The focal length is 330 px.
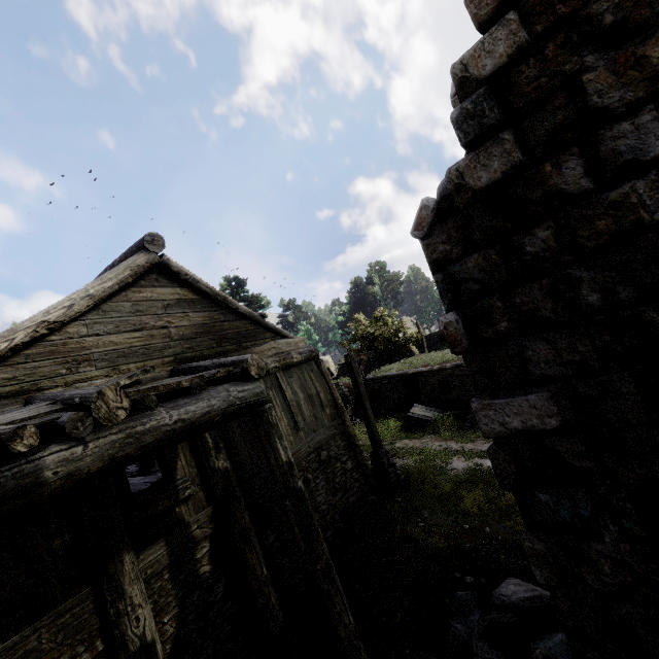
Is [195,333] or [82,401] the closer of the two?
[82,401]

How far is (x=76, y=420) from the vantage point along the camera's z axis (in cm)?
346

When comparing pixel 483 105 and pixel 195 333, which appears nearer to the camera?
pixel 483 105

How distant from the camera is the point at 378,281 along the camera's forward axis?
166 feet

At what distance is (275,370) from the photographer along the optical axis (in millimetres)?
9039

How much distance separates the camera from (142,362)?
6.53 meters

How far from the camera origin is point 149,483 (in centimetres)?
940

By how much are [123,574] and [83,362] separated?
3364mm

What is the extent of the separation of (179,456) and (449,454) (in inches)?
394

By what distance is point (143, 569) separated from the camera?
5203 mm

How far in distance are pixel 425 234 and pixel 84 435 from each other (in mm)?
4102

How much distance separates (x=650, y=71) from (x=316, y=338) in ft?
180

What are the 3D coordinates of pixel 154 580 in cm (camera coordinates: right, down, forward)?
(-282, 405, 532)

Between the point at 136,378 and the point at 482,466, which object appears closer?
the point at 136,378

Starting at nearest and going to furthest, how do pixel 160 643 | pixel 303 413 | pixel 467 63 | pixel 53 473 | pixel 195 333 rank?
pixel 467 63 < pixel 53 473 < pixel 160 643 < pixel 195 333 < pixel 303 413

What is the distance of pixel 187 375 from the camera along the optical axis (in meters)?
6.31

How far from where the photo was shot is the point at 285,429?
8641 mm

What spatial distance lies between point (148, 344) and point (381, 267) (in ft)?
154

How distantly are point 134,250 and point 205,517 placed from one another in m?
5.64

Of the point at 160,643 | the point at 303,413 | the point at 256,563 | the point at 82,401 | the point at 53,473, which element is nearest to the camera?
the point at 53,473

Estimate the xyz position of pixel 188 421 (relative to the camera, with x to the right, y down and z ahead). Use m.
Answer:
(-1.88, 1.24, 4.42)

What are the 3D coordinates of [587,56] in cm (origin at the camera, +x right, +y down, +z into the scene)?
(183, -194, 233)

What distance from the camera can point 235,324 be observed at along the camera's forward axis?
861cm
